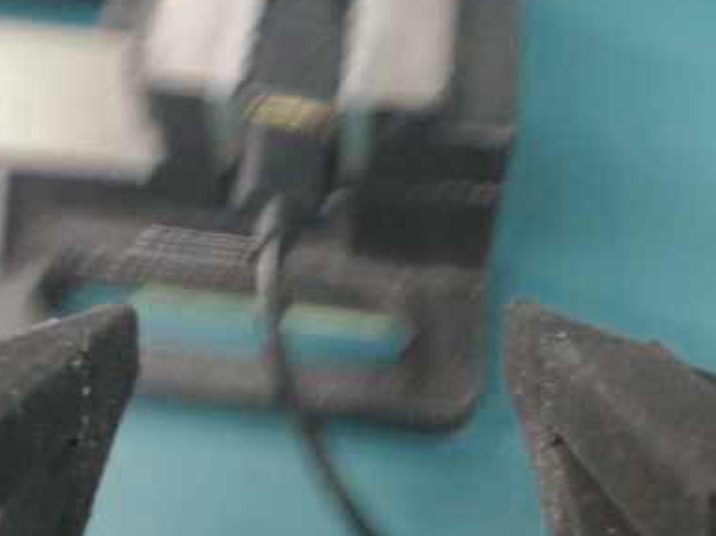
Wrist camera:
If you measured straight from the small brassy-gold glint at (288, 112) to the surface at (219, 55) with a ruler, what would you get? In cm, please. Approximately 1.8 centimeters.
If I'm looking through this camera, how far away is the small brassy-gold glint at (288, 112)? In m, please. Somewhere near 0.219 meters.
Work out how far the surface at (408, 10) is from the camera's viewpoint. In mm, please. It's about 234 millimeters away.
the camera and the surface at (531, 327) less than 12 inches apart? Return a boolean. true
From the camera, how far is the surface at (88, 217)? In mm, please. I'd say 257 millimeters.
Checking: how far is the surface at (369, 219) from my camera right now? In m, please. I'd say 0.243 meters.
